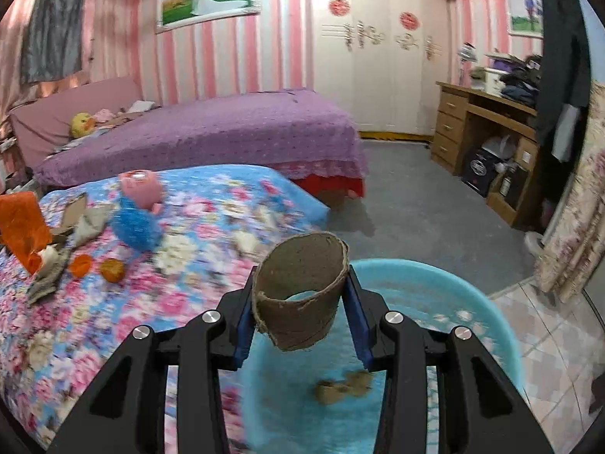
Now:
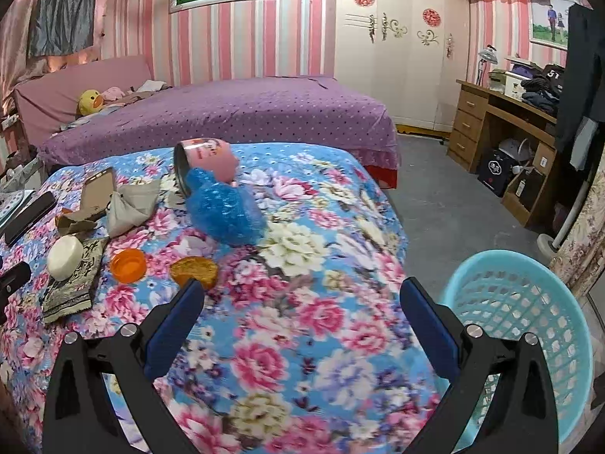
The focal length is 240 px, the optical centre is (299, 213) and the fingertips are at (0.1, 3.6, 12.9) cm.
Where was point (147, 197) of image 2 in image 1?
[100, 218]
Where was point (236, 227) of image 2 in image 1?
[138, 238]
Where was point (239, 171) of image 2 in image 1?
[167, 194]
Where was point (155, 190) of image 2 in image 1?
[107, 211]
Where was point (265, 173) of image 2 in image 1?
[186, 194]
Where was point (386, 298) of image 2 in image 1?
[219, 296]
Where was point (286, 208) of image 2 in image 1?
[184, 224]
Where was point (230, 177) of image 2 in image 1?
[156, 200]
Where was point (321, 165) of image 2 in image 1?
[231, 184]
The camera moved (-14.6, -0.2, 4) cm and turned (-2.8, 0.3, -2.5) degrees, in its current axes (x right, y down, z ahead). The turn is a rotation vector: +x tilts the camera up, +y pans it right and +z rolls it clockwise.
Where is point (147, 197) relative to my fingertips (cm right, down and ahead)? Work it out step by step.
In image 1: (100, 218)
Lens distortion: too large to triangulate
Depth by eye ≈ 26.1 cm
Right of the camera ≈ -19.3 cm
Down from the camera ≈ -2.0 cm
From the fingertips = (right, down, depth) − fingertips = (-19.3, -2.0, 26.1) − (0.1, 3.6, 12.9) = (-19.4, -5.6, 13.2) cm
Is that point where the fingertips would close? no
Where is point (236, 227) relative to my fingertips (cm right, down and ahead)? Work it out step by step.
In image 1: (138, 238)
Lens distortion: too large to triangulate
Depth by eye ≈ 20.4 cm
Right of the camera = (x − centre x) × depth ÷ focal length = (236 − 299) × 20.4 ÷ 240 = -5.4 cm
Down from the camera = (y − centre y) × depth ÷ focal length = (227 − 213) × 20.4 ÷ 240 = 1.2 cm
From the fingertips = (right, down, depth) − fingertips = (-5.4, 1.2, 20.4) − (0.1, 3.6, 12.9) = (-5.5, -2.4, 7.5) cm
Is that point where the fingertips would close? no
